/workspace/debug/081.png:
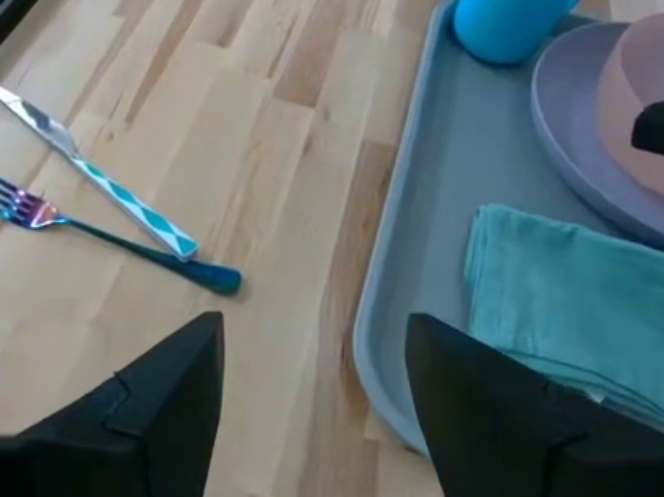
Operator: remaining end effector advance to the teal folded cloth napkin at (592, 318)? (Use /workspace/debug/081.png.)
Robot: 22.0cm in the pointing direction.
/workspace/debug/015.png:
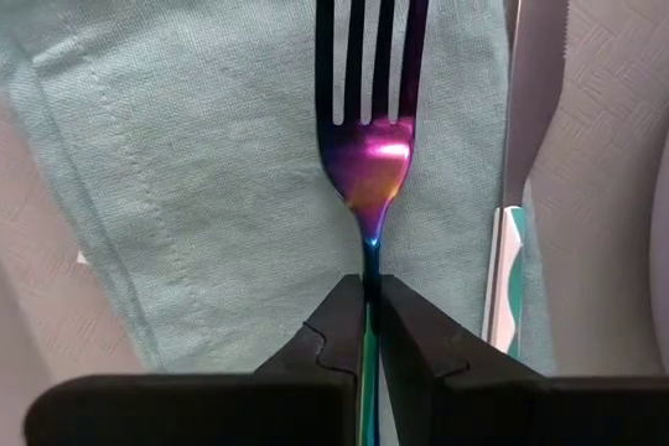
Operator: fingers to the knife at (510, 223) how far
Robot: Something like 4.6cm.
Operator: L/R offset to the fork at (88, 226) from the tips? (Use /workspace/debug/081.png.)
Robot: Probably 14.2cm to the left.
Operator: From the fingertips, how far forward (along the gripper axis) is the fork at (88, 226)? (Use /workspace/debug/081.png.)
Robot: Close to 25.0cm.
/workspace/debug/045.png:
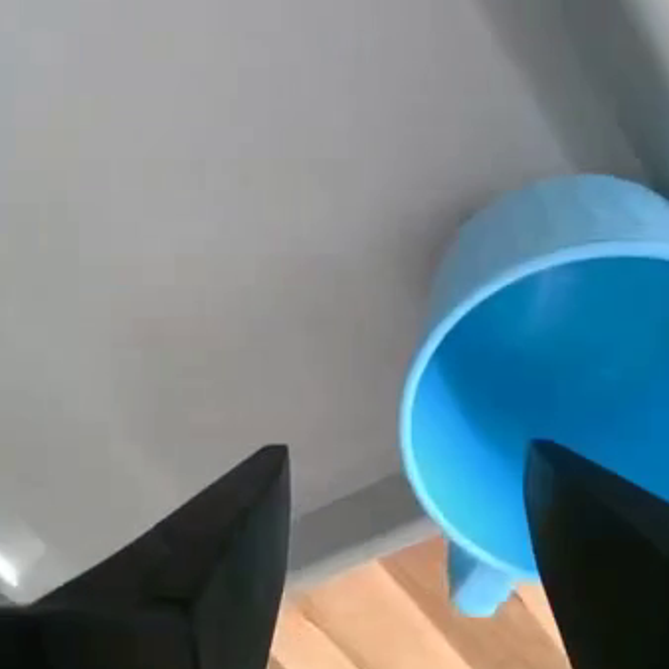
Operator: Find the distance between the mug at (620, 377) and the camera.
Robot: Approximately 20.7cm.
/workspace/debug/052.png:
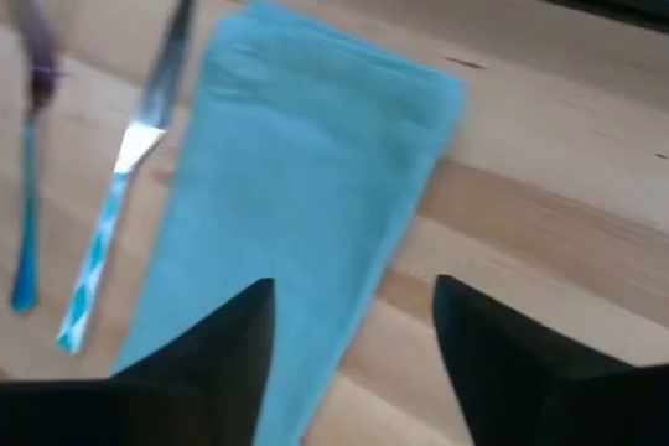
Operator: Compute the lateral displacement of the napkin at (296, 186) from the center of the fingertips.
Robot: Close to 1.9cm to the left.
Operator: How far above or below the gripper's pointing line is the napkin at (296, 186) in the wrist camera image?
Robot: Shift 0.5cm up to line up.
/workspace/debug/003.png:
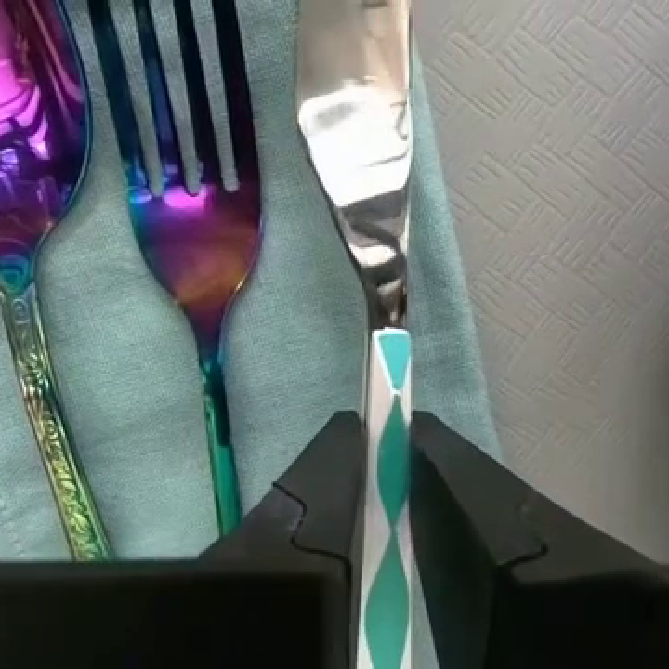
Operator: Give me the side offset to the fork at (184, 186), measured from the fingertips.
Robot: Looks like 3.8cm to the left.
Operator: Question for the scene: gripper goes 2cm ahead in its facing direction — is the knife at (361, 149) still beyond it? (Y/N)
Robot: N
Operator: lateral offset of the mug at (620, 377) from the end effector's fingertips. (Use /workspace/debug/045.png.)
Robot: I'd say 7.9cm to the right.
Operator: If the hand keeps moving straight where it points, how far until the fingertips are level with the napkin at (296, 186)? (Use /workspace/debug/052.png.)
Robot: The napkin at (296, 186) is 8.9cm ahead.
